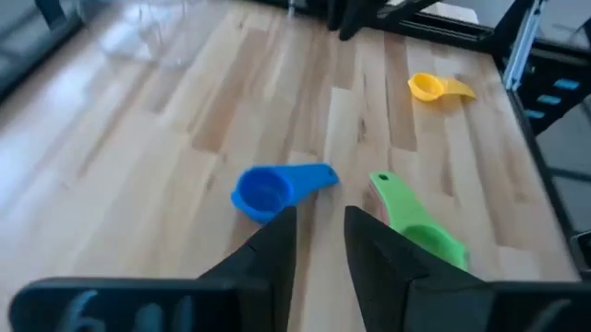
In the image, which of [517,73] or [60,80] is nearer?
[60,80]

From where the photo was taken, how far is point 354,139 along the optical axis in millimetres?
423

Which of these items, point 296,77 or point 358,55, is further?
point 358,55

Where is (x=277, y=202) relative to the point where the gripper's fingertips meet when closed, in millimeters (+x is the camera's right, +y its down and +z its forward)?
(-32, 19, 224)

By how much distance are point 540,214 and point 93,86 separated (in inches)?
24.86

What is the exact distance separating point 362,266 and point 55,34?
0.566m

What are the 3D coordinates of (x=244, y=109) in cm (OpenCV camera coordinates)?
(-7.6, -8.4, 42.7)

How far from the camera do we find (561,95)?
64.8cm

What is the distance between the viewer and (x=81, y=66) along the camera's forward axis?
0.428 metres

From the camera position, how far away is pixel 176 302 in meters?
0.036

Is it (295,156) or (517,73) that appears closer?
(295,156)

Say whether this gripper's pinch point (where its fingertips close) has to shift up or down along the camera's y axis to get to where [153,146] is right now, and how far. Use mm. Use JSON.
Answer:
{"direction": "up", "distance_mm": 47}

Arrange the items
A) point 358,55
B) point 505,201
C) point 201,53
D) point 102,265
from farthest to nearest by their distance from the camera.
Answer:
point 358,55 > point 201,53 > point 505,201 > point 102,265

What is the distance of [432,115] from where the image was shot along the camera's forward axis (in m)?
0.476

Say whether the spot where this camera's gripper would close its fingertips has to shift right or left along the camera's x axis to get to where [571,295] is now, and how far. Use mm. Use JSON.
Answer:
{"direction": "right", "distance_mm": 23}

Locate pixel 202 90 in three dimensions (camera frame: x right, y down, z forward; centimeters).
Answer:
(-13.9, -11.3, 43.6)

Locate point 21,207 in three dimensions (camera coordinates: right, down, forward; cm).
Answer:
(-28.4, 4.1, 30.4)

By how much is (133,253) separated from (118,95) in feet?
0.761

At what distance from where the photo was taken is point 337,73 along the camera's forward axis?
0.503 metres

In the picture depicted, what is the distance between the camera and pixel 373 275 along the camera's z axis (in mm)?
78

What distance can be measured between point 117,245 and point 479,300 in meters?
0.334

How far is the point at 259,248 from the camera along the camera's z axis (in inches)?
2.83

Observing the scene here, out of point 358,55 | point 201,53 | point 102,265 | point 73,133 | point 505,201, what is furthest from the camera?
point 358,55

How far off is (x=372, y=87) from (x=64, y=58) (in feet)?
1.545

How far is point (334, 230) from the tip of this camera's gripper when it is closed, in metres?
0.238

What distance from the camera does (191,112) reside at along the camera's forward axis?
1.345 feet

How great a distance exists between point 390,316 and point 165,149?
1.173 ft
